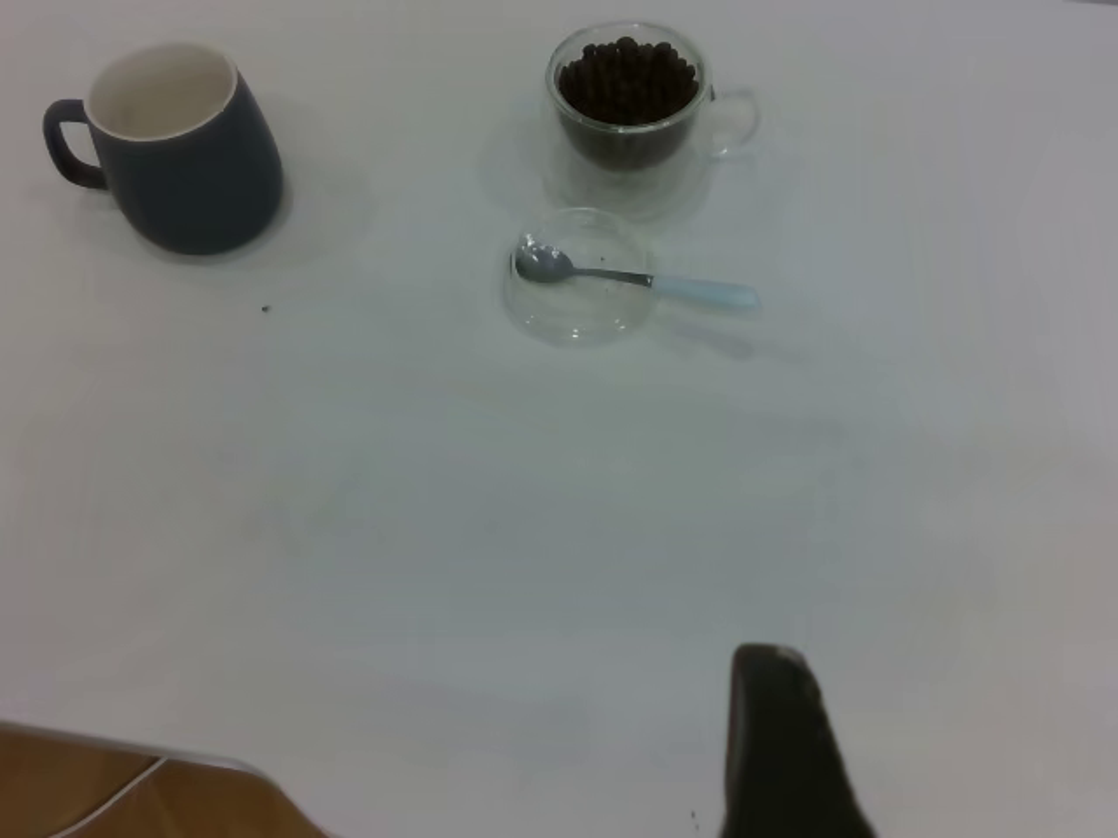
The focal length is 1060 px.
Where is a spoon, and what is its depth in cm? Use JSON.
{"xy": [542, 262], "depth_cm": 59.1}
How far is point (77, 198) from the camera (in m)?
0.63
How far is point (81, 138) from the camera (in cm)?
65.2
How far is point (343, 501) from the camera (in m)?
0.52
